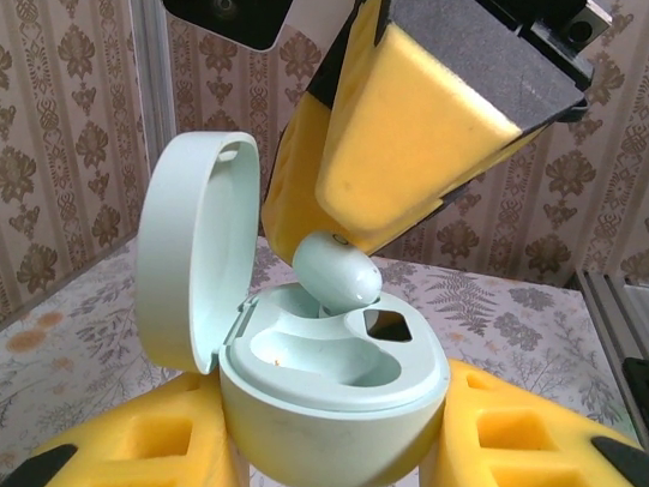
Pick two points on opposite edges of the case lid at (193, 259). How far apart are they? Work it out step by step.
True span ≈ 4.1 cm
Opposite edges: (179, 369), (211, 132)
Span in the image = sqrt((211 - 179)^2 + (369 - 132)^2) = 239 px
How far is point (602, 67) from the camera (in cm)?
62.0
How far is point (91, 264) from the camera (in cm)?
72.8
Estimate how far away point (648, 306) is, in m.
0.65
